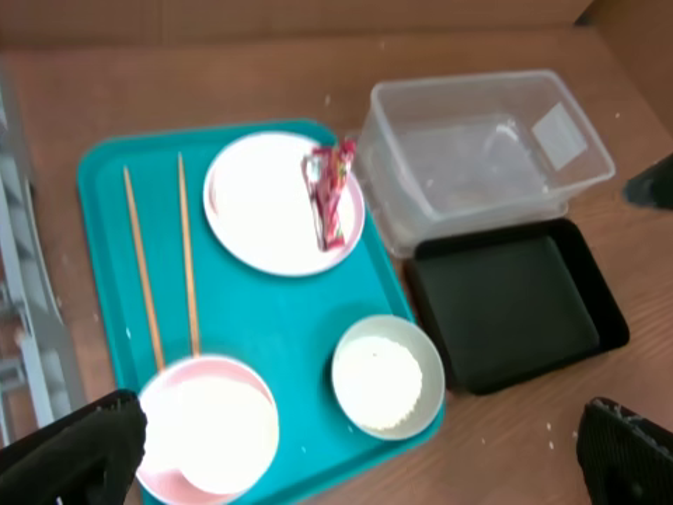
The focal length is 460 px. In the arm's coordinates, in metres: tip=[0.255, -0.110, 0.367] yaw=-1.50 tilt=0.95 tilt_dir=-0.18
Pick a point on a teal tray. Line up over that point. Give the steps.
Teal tray: at (275, 320)
Spot straight below the gripper: (227, 459)
Error right in the image: about 0.034 m
Error up in the image: about 0.136 m
Image right, in the arm's axes = (cos(yaw), sin(yaw)) = (cos(-1.50), sin(-1.50)) = (0.071, -0.997)
Image up, in the arm's axes = (-sin(yaw), cos(yaw)) = (0.997, 0.071)
Move = error right * image right + error up * image up = 0.034 * (0.071, -0.997) + 0.136 * (0.997, 0.071) = (0.138, -0.024) m
Goal = tip + move = (0.255, -0.110) + (0.138, -0.024) = (0.393, -0.134) m
Length of the move = sqrt(0.138^2 + (-0.024)^2) = 0.140 m
Already lined up (within 0.02 m)? 0.140 >= 0.02, so no
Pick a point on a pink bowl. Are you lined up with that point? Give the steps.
Pink bowl: at (167, 484)
Spot straight below the gripper: (227, 459)
Error right in the image: about -0.046 m
Error up in the image: about -0.020 m
Image right, in the arm's axes = (cos(yaw), sin(yaw)) = (cos(-1.50), sin(-1.50)) = (0.071, -0.997)
Image up, in the arm's axes = (-sin(yaw), cos(yaw)) = (0.997, 0.071)
Move = error right * image right + error up * image up = -0.046 * (0.071, -0.997) + (-0.020) * (0.997, 0.071) = (-0.023, 0.044) m
Goal = tip + move = (0.255, -0.110) + (-0.023, 0.044) = (0.232, -0.066) m
Length of the move = sqrt((-0.023)^2 + 0.044^2) = 0.050 m
Lined up (within 0.02 m)? 0.050 >= 0.02, so no
